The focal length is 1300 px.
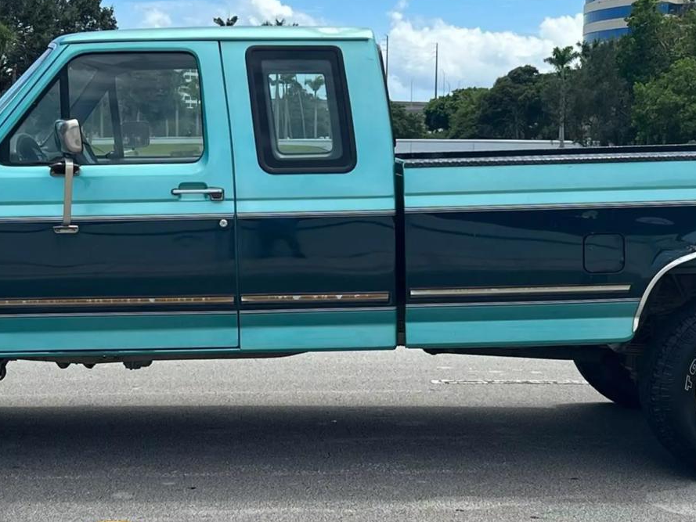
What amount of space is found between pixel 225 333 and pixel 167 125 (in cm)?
99

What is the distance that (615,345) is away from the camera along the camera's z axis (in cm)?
624

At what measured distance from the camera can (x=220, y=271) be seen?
5.89m

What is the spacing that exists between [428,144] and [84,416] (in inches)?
107

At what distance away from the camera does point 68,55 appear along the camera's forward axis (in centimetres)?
593

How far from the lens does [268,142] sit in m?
5.95

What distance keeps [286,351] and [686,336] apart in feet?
6.10

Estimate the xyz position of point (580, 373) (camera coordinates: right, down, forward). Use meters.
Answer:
(1.59, 0.77, 8.97)

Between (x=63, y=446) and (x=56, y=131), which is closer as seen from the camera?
(x=56, y=131)

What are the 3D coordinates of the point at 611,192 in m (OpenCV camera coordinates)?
(1.20, -0.31, 5.97)

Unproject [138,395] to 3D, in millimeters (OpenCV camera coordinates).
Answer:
(-1329, 853, 8202)

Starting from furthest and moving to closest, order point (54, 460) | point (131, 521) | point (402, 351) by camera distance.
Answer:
point (402, 351)
point (54, 460)
point (131, 521)

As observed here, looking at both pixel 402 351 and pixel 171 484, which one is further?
pixel 402 351

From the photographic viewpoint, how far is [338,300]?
5.96 metres

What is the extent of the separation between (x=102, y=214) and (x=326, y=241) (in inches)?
39.7

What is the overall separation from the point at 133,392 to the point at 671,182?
3.88 meters

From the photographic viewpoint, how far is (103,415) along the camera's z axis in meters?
7.54

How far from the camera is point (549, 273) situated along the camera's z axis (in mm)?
6010

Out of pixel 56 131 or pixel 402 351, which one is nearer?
pixel 56 131

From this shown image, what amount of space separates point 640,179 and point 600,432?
182 cm

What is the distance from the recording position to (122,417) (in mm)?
7505

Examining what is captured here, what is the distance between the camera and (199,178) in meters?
5.88

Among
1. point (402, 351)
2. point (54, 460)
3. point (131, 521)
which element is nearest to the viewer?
point (131, 521)
